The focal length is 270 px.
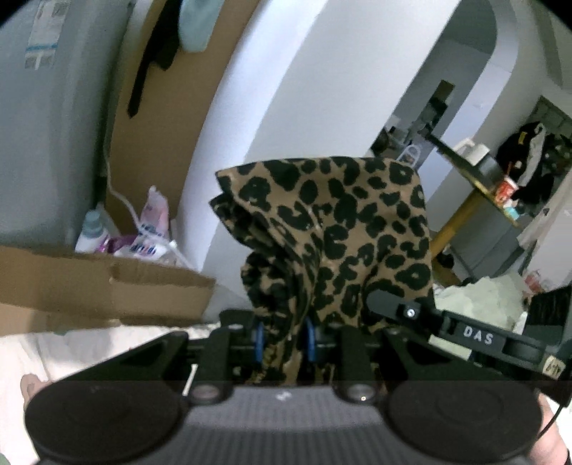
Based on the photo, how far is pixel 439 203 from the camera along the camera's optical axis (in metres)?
1.806

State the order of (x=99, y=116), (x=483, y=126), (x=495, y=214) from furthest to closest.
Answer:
(x=495, y=214) → (x=483, y=126) → (x=99, y=116)

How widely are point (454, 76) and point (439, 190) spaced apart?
1852mm

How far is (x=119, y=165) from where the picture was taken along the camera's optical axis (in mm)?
575

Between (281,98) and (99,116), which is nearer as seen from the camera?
(281,98)

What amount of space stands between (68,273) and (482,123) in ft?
7.728

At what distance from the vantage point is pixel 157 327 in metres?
0.584

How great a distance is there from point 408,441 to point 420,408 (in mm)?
12

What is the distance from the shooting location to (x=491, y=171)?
723mm

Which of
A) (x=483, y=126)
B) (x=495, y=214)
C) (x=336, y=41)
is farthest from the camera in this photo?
(x=495, y=214)

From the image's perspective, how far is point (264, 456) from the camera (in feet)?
0.124

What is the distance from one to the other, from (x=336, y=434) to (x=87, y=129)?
66.5 centimetres

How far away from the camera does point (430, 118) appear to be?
258.1 centimetres

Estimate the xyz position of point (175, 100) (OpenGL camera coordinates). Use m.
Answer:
(-0.278, 0.380, -0.521)

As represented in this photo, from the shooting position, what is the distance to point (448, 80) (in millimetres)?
2164

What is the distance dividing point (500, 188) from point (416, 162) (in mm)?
1104

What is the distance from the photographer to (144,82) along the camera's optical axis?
1.406ft

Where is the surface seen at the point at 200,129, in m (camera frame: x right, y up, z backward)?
(-0.233, 0.331, -0.611)

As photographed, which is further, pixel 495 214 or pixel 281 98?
pixel 495 214

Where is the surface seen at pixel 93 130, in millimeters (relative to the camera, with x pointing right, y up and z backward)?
(-468, 297, -445)

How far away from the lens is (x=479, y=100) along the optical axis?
4.345 feet

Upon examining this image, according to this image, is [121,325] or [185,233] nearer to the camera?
[121,325]

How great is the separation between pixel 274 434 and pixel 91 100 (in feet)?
2.105
